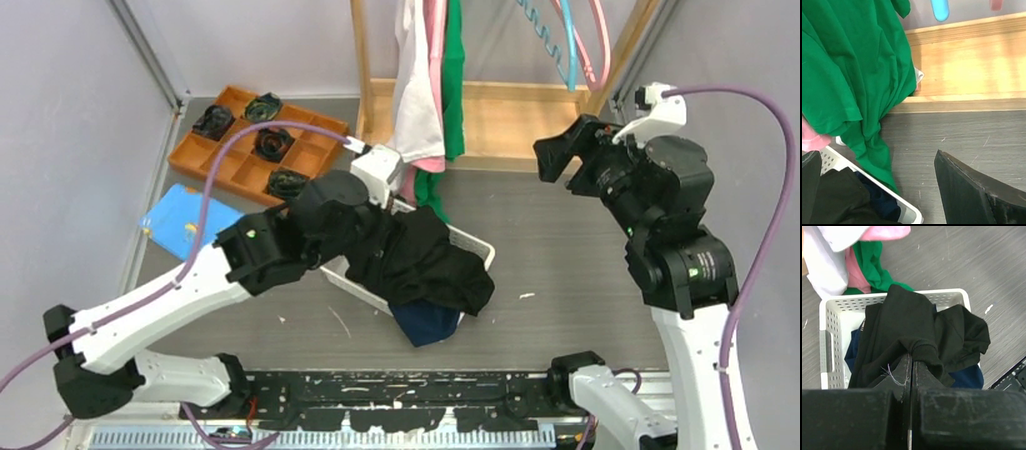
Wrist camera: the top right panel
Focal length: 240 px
What forward distance along the gripper's axis separates the fingertips from the green shirt near (823, 46)? Use m.
=> Roughly 0.215m.
Give me the side offset to the green shirt near (823, 46), measured from the fingertips. Use m.
=> Left by 0.077m.
